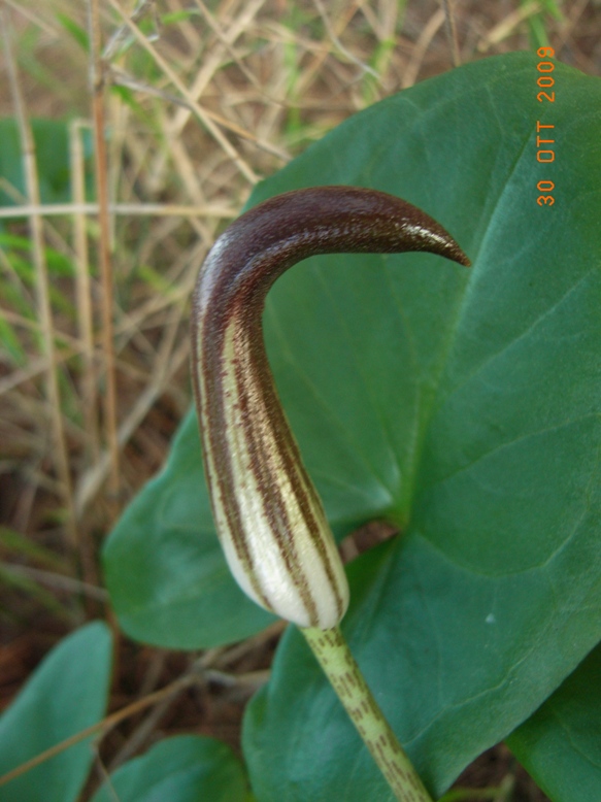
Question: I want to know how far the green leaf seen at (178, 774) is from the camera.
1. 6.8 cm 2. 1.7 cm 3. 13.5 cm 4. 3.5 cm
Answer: 3.

